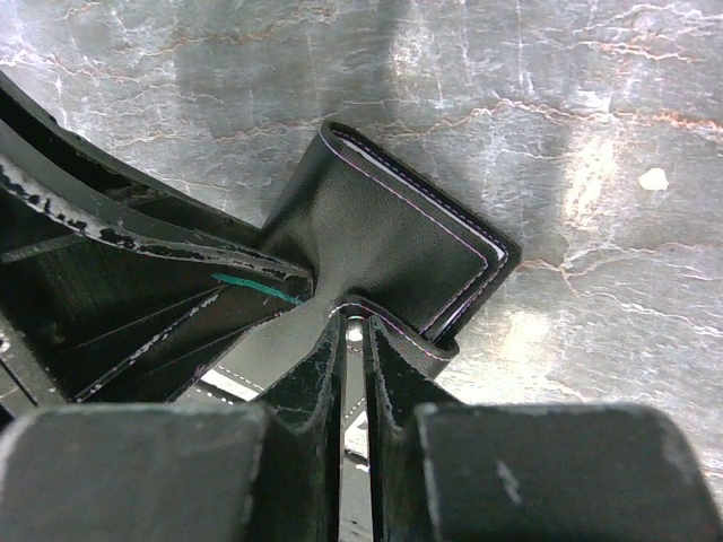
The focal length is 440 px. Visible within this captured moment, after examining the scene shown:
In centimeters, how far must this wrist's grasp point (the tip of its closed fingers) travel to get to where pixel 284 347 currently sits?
4.8

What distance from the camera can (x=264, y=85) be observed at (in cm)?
15.5

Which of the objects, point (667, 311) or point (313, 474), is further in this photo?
point (667, 311)

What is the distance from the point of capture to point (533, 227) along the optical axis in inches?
5.61

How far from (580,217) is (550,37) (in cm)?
5.3

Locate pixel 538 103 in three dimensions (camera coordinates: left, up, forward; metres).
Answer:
(-0.053, 0.050, 0.129)

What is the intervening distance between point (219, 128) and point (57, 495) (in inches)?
6.21

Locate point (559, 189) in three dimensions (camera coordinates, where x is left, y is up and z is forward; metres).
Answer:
(-0.062, 0.026, 0.136)

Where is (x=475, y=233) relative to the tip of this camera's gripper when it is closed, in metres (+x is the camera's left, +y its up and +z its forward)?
(-0.038, 0.030, -0.010)

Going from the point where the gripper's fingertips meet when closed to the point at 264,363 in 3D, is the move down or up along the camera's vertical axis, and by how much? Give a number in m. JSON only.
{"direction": "down", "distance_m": 0.022}

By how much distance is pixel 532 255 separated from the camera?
0.146 meters

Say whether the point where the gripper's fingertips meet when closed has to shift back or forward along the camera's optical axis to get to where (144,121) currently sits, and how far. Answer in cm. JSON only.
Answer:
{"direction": "forward", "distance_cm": 2.8}

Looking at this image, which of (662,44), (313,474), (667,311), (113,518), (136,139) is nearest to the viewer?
(113,518)

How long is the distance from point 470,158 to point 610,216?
4.6 cm

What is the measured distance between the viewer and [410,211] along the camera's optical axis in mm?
144

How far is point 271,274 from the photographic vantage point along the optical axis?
142mm

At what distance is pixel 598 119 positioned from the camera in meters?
0.126

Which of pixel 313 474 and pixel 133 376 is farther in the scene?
pixel 133 376

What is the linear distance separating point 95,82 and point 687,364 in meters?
0.242

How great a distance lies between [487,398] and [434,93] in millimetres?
113

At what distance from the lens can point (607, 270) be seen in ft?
0.458

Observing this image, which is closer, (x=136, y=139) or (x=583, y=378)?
(x=583, y=378)

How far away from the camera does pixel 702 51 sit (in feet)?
0.371

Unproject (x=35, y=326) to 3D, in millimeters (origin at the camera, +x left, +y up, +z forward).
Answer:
(69, -12, 93)

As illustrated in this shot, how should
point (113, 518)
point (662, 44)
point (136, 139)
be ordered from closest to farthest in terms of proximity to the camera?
point (113, 518) < point (662, 44) < point (136, 139)

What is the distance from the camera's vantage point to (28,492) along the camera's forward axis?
0.099ft

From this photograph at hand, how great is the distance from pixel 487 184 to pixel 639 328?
0.223 feet
